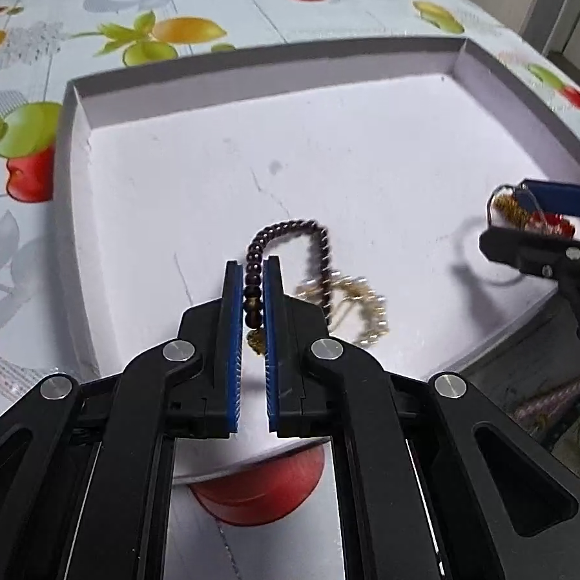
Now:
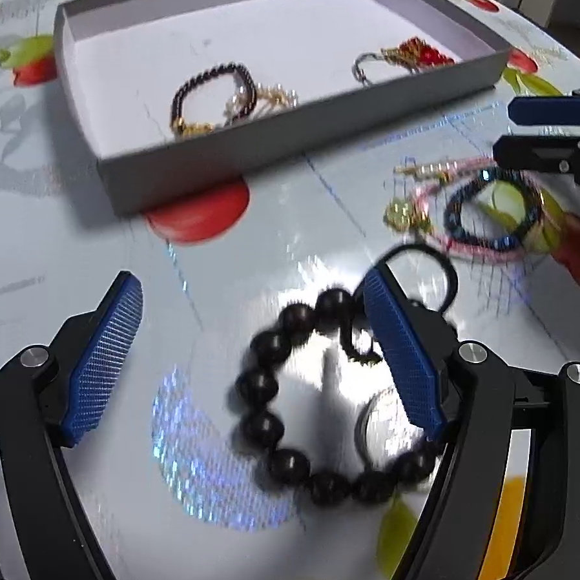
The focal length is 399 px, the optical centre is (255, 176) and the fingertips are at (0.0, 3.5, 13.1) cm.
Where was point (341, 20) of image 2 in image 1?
[441, 135]
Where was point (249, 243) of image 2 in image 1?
[317, 528]
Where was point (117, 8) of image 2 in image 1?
[152, 90]
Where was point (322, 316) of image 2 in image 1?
out of view
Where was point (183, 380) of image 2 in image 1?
out of view
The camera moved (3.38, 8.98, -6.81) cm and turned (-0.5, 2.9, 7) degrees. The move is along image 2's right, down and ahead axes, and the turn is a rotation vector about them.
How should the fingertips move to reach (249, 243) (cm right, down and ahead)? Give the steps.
Same point in image 1: (317, 528)
Lens distortion: too large to triangulate
Depth ≈ 16.7 cm
Right of the camera = (x - centre x) * depth / focal length = (249 - 255) * 16.7 / 399 = -0.3 cm
Down from the camera = (y - centre y) * depth / focal length = (243 - 176) * 16.7 / 399 = 2.8 cm
From the fingertips = (right, down, depth) - fingertips = (-0.3, 2.8, 16.7) - (0.0, 3.5, 13.1) = (-0.3, -0.7, 3.6) cm
Is that point where the fingertips would close? no
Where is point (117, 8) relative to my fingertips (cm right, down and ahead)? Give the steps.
Same point in image 1: (152, 90)
Lens distortion: too large to triangulate
Depth ≈ 28.0 cm
Right of the camera ≈ -10.8 cm
Down from the camera ≈ -13.2 cm
From the fingertips = (right, down, depth) - fingertips = (-10.8, -13.2, 28.0) - (0.0, 3.5, 13.1) = (-10.8, -16.7, 14.9) cm
Is that point where the fingertips would close? no
